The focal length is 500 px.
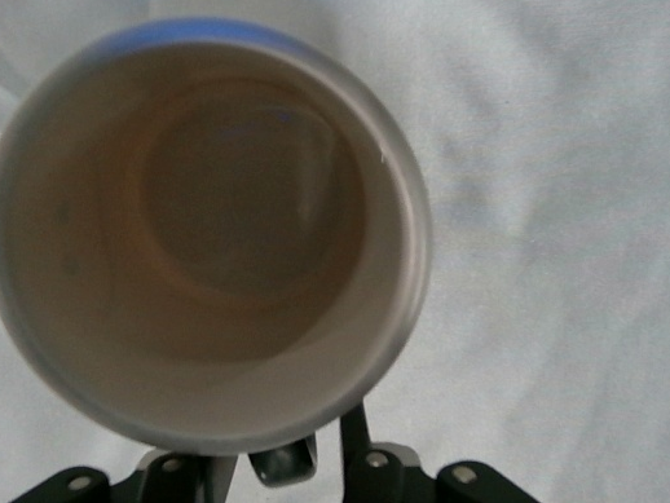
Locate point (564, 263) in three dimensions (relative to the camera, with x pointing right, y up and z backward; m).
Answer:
(0.086, -0.004, -0.190)

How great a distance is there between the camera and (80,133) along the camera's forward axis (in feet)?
0.39

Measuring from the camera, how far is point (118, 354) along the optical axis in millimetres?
113

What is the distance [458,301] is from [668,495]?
13.5 centimetres

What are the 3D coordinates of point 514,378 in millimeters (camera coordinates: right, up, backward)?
(73, -51, -206)

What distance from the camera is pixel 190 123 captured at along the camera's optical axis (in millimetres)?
163

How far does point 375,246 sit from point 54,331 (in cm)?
8.4

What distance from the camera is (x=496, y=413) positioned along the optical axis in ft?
0.70

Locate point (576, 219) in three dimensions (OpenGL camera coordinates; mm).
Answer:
(89, 12, -186)

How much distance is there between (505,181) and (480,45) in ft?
0.16

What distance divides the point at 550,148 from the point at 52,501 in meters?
0.18

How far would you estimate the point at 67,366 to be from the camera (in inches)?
3.90

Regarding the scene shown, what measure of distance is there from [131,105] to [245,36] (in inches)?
1.58

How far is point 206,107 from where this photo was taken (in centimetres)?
16.2

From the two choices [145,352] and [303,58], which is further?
[303,58]

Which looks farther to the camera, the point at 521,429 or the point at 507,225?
the point at 521,429

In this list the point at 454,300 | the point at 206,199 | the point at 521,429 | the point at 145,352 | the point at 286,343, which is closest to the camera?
the point at 145,352

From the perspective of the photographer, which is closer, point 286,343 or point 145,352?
point 145,352

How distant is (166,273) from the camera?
0.17 metres

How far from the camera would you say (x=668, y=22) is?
17.2 centimetres

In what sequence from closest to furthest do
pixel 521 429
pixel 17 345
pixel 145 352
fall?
pixel 17 345, pixel 145 352, pixel 521 429

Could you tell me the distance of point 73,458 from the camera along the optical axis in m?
0.20

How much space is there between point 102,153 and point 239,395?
0.08 metres
